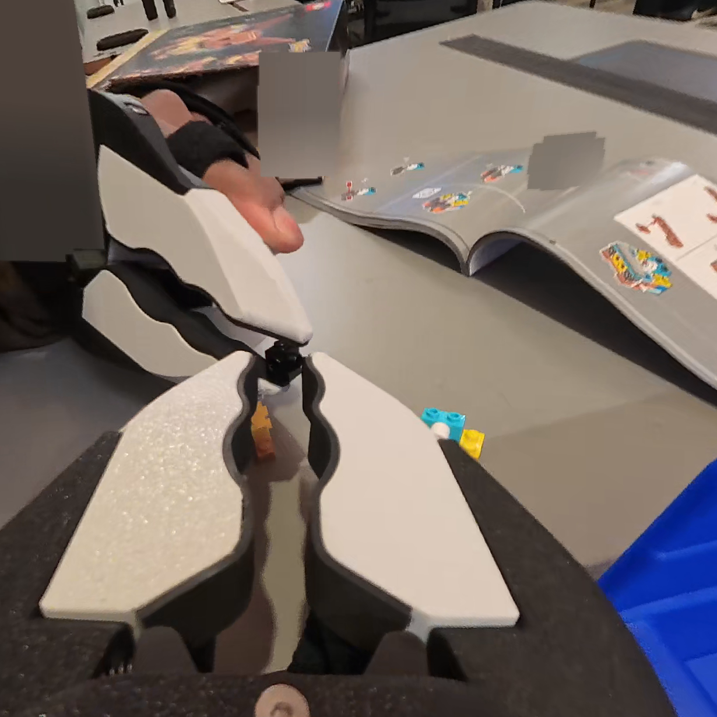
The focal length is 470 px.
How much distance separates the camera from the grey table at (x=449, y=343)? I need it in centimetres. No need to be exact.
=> 26 cm
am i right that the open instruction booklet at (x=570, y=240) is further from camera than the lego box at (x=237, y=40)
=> no
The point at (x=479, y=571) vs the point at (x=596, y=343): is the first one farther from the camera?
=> no
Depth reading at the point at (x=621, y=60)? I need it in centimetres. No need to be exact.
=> 55 cm
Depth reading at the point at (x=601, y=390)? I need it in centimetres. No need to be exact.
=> 23 cm
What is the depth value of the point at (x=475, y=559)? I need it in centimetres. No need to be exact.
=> 7 cm
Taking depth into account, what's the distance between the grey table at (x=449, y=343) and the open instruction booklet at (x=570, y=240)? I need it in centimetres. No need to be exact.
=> 8 cm
